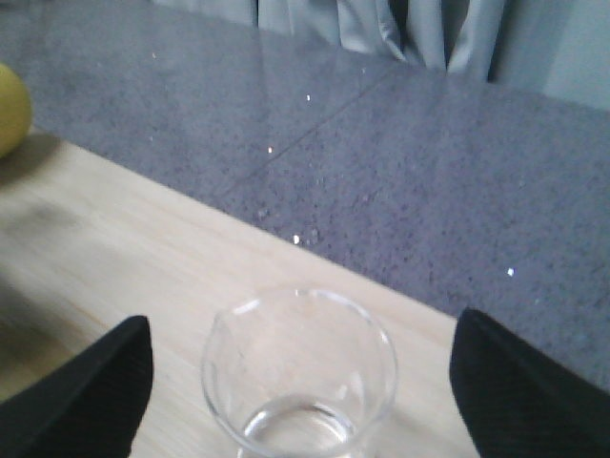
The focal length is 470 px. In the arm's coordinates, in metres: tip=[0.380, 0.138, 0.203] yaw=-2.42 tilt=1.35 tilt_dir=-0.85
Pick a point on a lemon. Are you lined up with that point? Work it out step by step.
Lemon: pixel (8, 109)
Spot straight below the gripper: below the picture
Gap right in the picture ≈ -0.170 m
Gap up in the picture ≈ 0.183 m
Picture right, in the arm's axes = (cos(yaw), sin(yaw)) = (cos(-2.42), sin(-2.42)) = (-0.751, -0.661)
Picture up, in the arm's axes = (-sin(yaw), cos(yaw)) = (0.661, -0.751)
Move = gap right × picture right + gap up × picture up = -0.170 × (-0.751, -0.661) + 0.183 × (0.661, -0.751) = (0.249, -0.025) m
Goal = tip + move = (0.380, 0.138) + (0.249, -0.025) = (0.629, 0.113) m
Length of the move = √(0.249² + (-0.025)²) = 0.250 m
Lined up (within 0.02 m)? 0.250 ≥ 0.02, so no
